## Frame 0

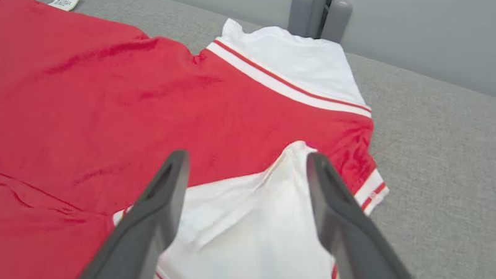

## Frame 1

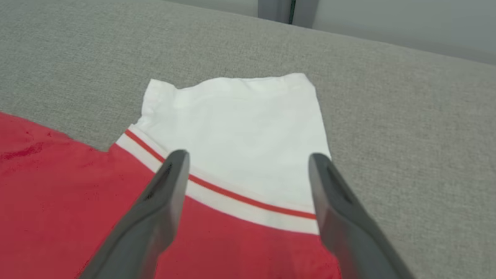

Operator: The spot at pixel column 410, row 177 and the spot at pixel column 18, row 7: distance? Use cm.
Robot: 39.0 centimeters
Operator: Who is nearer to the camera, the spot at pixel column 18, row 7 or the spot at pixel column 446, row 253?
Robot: the spot at pixel column 446, row 253
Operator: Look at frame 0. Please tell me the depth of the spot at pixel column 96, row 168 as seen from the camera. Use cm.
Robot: 23.1 centimeters
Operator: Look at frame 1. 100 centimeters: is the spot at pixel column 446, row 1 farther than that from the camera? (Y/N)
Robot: N
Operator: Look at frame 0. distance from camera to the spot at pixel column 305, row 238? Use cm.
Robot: 19.7 centimeters
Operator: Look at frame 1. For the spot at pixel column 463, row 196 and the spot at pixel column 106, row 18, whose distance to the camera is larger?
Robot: the spot at pixel column 106, row 18
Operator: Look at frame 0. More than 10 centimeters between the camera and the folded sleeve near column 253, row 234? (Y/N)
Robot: Y
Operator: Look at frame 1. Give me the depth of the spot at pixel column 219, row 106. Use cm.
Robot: 22.5 centimeters
